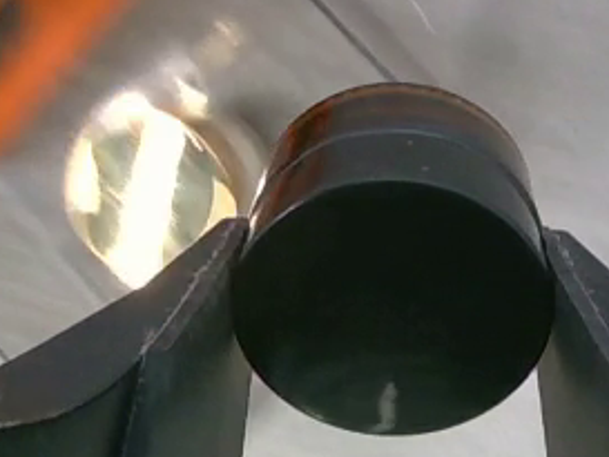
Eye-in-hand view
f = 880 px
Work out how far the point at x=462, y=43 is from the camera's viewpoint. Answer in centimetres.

Its depth is about 30.1 centimetres.

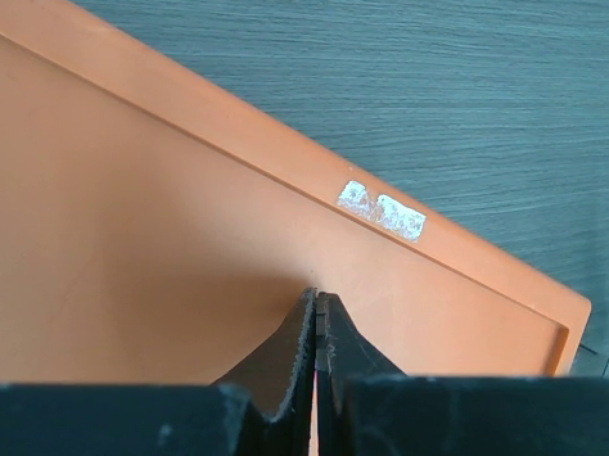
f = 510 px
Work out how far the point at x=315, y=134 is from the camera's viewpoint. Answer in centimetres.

Its depth is about 27.6 centimetres.

